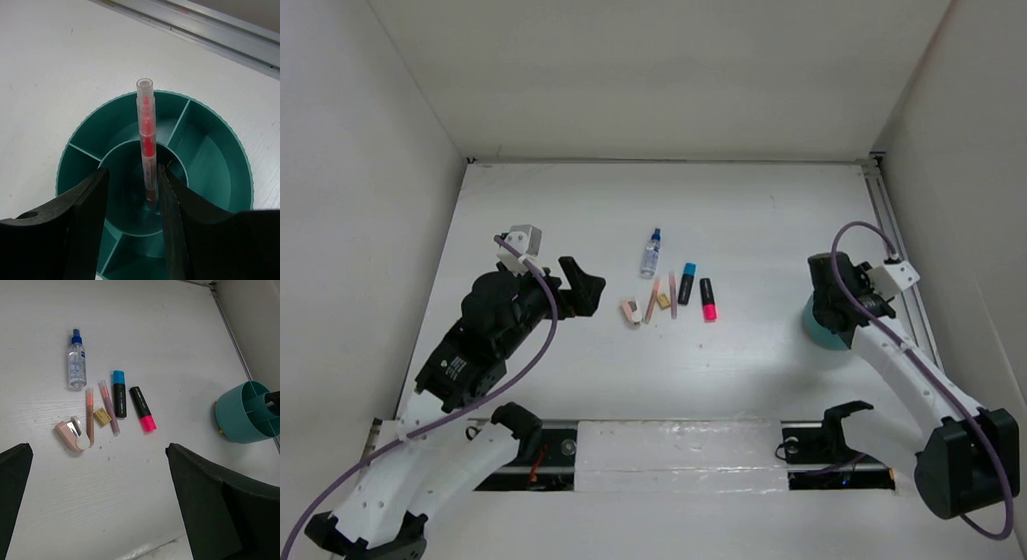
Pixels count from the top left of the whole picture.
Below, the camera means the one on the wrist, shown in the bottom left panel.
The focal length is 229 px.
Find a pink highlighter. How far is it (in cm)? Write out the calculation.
Location: (142, 408)
Endpoints: (133, 386), (151, 431)
Size in pixels = sqrt((151 - 133)^2 + (431 - 386)^2) = 48 px
Real size ≈ 10.6 cm
Depth = focal length * real size / size in pixels = 229 * 10.6 / 48 = 50.6 cm
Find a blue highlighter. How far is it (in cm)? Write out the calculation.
Location: (119, 392)
Endpoints: (117, 370), (120, 418)
Size in pixels = sqrt((120 - 117)^2 + (418 - 370)^2) = 48 px
Real size ≈ 10.6 cm
Depth = focal length * real size / size in pixels = 229 * 10.6 / 48 = 50.6 cm
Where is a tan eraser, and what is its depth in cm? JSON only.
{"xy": [102, 416], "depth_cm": 45.0}
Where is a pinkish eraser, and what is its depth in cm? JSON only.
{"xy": [70, 435], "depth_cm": 39.7}
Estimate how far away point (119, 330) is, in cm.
55.4
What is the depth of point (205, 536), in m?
0.096
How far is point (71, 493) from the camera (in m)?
0.391
